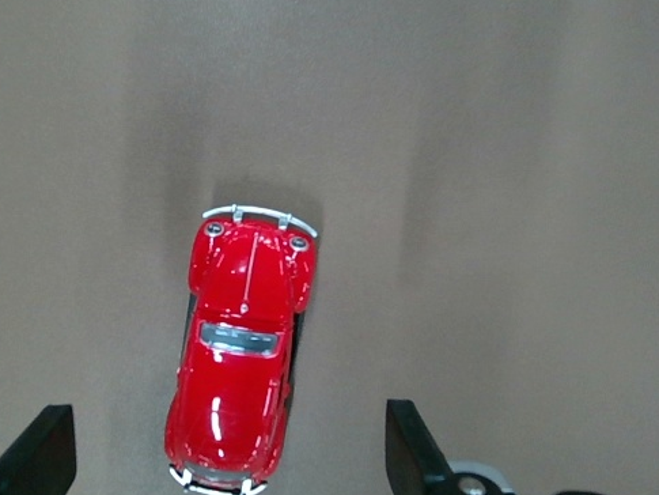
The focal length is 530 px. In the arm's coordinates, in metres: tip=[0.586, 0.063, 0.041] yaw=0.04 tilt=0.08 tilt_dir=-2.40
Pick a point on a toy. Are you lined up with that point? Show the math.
Toy: pixel (239, 351)
Going straight down, the gripper lands at: (238, 393)
Offset right in the image ≈ 0.001 m
Offset up in the image ≈ 0.015 m
Image right, in the arm's axes = (cos(yaw), sin(yaw)) = (cos(0.04), sin(0.04)) = (0.999, 0.040)
Image up, in the arm's axes = (-sin(yaw), cos(yaw)) = (-0.040, 0.999)
Move = offset right × image right + offset up × image up = 0.001 × (0.999, 0.040) + 0.015 × (-0.040, 0.999) = (0.000, 0.015) m
Goal = tip + move = (0.586, 0.063) + (0.000, 0.015) = (0.586, 0.078) m
Distance to move = √(0.000² + 0.015²) = 0.015 m
Lined up (within 0.02 m)? 0.015 < 0.02, so yes
